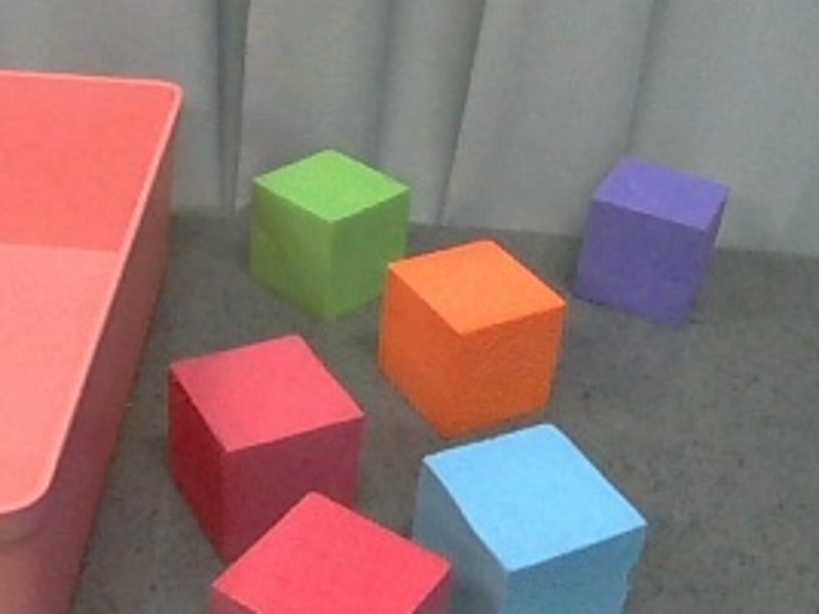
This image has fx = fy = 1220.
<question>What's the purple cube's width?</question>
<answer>approximately 2.5 inches</answer>
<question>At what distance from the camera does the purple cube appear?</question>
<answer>approximately 24.9 inches</answer>
